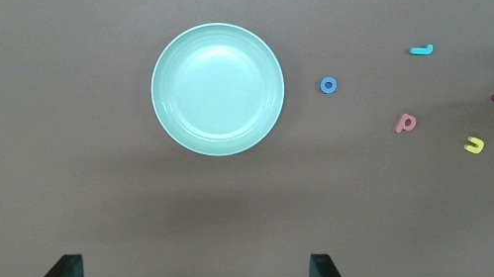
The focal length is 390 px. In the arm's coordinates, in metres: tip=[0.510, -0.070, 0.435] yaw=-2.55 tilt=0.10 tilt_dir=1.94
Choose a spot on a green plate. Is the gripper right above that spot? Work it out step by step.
Green plate: pixel (217, 89)
Where the gripper would land: (221, 107)
Offset right in the image ≈ -0.005 m
Offset up in the image ≈ 0.026 m
Image right, in the arm's axes = (cos(yaw), sin(yaw)) = (cos(-2.55), sin(-2.55)) = (-0.830, -0.558)
Image up, in the arm's axes = (-sin(yaw), cos(yaw)) = (0.558, -0.830)
Move = offset right × image right + offset up × image up = -0.005 × (-0.830, -0.558) + 0.026 × (0.558, -0.830) = (0.019, -0.019) m
Target = tip + move = (0.510, -0.070) + (0.019, -0.019) = (0.529, -0.089) m
Length of the move = √(0.019² + (-0.019)²) = 0.027 m
Lined up (within 0.02 m)? 0.027 ≥ 0.02, so no
